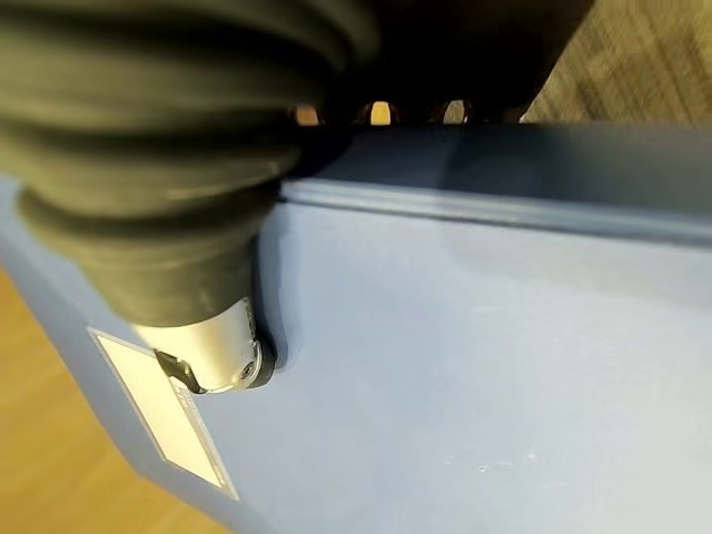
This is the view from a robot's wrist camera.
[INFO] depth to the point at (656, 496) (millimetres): 64
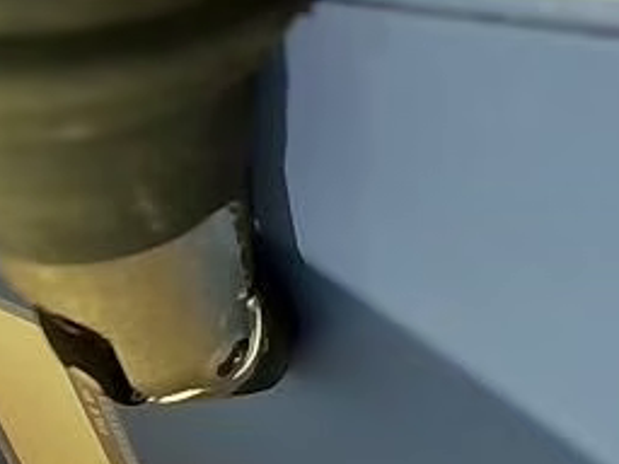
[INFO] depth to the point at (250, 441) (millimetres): 118
